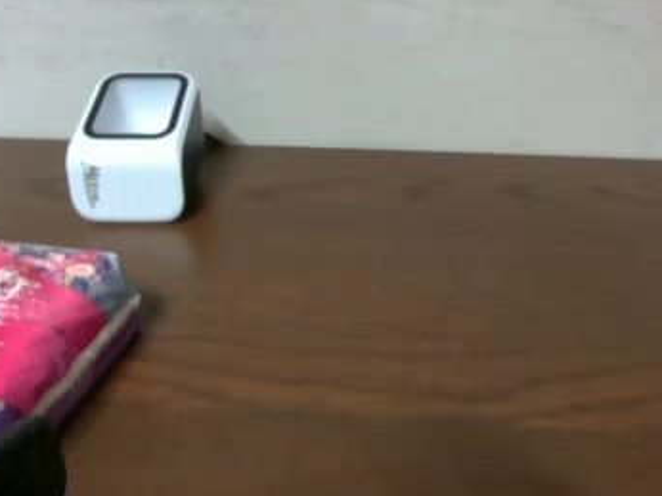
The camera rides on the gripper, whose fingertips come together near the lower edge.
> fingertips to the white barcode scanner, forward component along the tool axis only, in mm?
384
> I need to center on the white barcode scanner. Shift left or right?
left
